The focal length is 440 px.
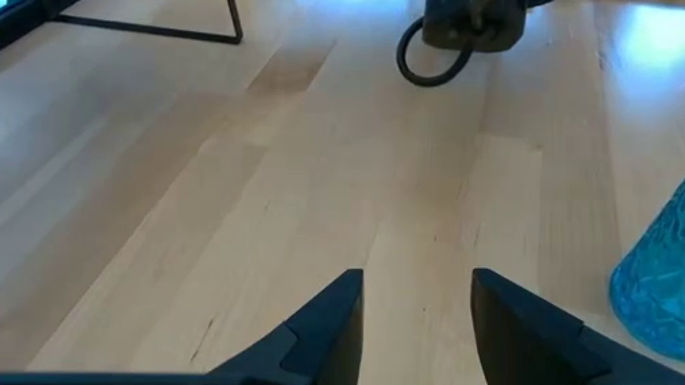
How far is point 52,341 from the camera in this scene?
0.22 meters

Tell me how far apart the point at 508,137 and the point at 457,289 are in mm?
134

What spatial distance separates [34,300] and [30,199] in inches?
3.13

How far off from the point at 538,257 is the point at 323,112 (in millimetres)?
184

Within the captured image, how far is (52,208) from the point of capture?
0.918 feet

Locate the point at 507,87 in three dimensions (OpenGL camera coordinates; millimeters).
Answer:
(133, 85, -346)

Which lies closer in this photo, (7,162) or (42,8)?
(7,162)

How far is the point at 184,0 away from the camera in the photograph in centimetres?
46.9

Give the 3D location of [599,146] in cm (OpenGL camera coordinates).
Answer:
(18.1, 3.2, -29.5)

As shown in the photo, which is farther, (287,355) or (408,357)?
(408,357)

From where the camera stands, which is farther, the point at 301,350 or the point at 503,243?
the point at 503,243

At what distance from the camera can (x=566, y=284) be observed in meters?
0.22

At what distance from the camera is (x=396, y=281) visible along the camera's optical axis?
0.761ft

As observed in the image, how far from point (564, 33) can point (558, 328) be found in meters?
0.41

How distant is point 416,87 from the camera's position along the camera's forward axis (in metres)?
0.35

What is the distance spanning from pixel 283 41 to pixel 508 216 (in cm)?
26.2

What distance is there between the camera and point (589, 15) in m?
0.42

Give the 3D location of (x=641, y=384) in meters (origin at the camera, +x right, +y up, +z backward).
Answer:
(0.038, -0.025, -0.052)

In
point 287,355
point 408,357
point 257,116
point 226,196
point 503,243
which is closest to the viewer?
point 287,355

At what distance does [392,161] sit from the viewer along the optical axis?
0.965 feet

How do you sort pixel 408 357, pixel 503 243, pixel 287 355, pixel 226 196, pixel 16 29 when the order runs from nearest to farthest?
pixel 287 355, pixel 408 357, pixel 503 243, pixel 226 196, pixel 16 29

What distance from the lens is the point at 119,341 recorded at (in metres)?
0.22

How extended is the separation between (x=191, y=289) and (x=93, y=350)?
51mm
